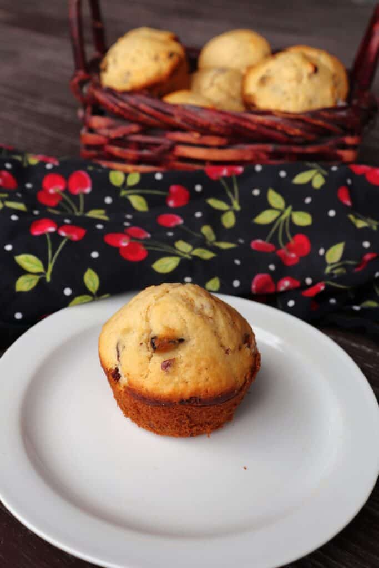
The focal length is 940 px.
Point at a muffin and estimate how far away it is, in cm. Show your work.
Location: (178, 359)
Endpoints: (105, 324), (245, 393)
Size in pixels = sqrt((245 - 105)**2 + (393 - 324)**2) = 156 px
Physical size ~ 7.1 cm
Distance = focal length * physical size / size in pixels = 940 * 7.1 / 156 = 42.8 cm
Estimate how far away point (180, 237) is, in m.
0.530
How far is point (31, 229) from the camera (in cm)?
51.1
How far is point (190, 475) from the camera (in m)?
0.414
